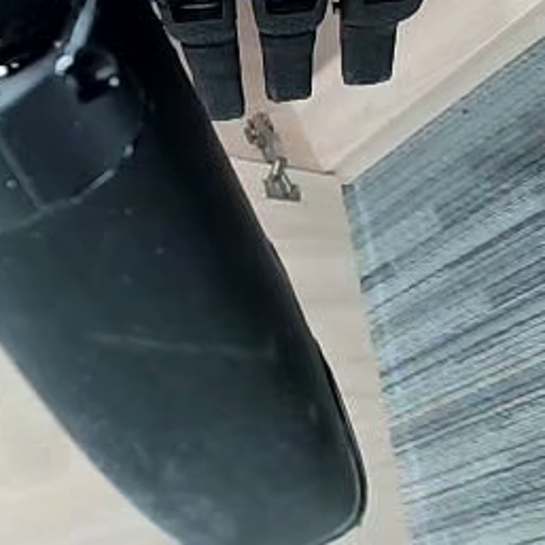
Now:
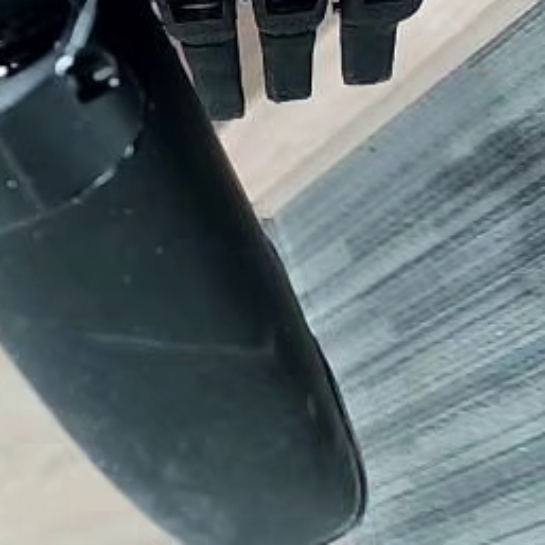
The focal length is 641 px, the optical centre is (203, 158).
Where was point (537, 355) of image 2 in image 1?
out of view
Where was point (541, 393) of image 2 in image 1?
out of view
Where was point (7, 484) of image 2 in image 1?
hidden
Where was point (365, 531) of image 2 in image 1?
[453, 507]
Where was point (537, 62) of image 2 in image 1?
out of view
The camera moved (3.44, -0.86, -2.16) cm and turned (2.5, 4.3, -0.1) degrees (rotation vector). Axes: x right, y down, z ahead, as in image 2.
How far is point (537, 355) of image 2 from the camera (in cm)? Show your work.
In image 1: out of view, so can't triangulate
Depth by eye ≈ 59.5 cm
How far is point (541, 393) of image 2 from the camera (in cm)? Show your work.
In image 1: out of view, so can't triangulate
Depth by eye ≈ 59.0 cm
